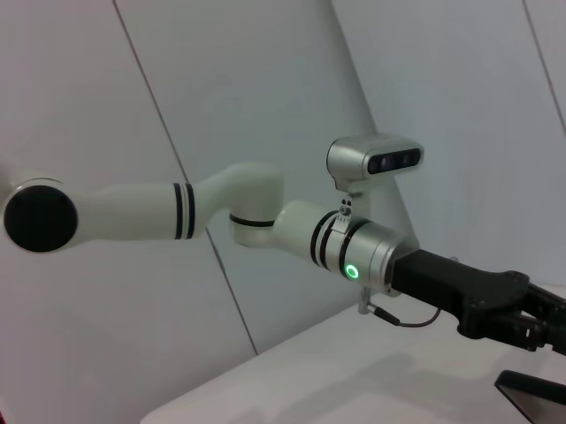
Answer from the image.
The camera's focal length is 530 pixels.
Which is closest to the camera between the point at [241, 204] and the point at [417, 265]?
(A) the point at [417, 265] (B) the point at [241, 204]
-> A
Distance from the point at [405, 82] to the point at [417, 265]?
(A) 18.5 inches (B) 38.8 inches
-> A
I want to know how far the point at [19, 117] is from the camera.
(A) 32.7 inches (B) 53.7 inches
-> A
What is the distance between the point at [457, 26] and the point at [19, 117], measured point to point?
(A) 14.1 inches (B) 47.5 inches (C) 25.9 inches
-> C
